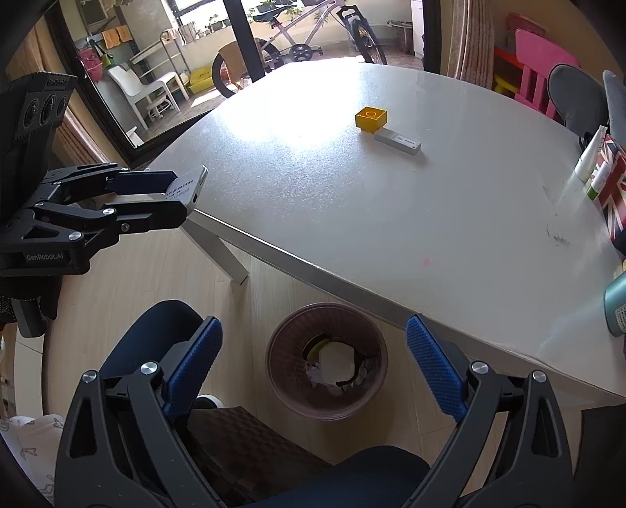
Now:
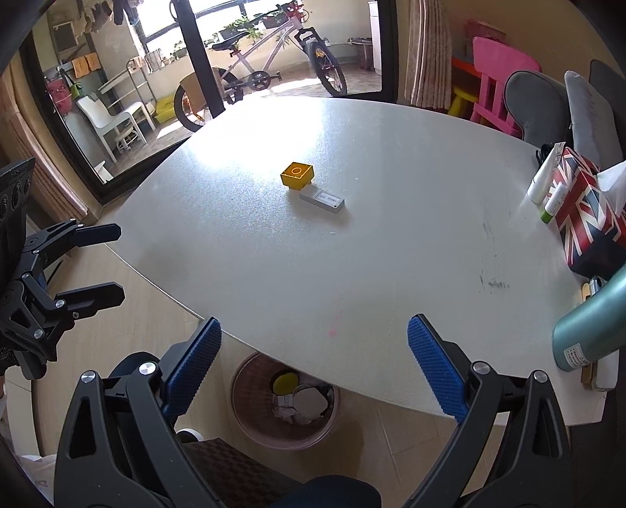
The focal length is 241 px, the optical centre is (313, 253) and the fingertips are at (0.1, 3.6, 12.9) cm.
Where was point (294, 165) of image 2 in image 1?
[367, 109]
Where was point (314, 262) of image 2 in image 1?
[398, 194]
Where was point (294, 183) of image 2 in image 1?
[368, 124]
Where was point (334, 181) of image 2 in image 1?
[407, 129]
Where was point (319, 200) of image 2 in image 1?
[397, 141]
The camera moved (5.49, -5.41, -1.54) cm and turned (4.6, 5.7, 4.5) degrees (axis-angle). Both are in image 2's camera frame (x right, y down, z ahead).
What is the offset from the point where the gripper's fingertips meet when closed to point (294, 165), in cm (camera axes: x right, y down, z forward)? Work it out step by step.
Match in image 1: (367, 109)
Lens distortion: too large to triangulate
Depth by eye ~ 31.1 cm
Right of the camera ~ -2.5 cm
Down from the camera ~ -12.0 cm
From the fingertips = (right, down, depth) - fingertips = (-2.5, -12.0, 31.1) - (0.1, 3.6, 12.9) = (-2.6, -15.6, 18.2) cm
Between the fingers? no
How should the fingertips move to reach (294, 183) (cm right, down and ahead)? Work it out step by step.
Match in image 1: (368, 124)
Lens distortion: too large to triangulate
Depth by eye ~ 30.0 cm
Right of the camera ~ -2.4 cm
Down from the camera ~ -9.0 cm
From the fingertips = (right, down, depth) - fingertips = (-2.4, -9.0, 30.0) - (0.1, 3.6, 12.9) = (-2.5, -12.6, 17.1) cm
Between the fingers? no
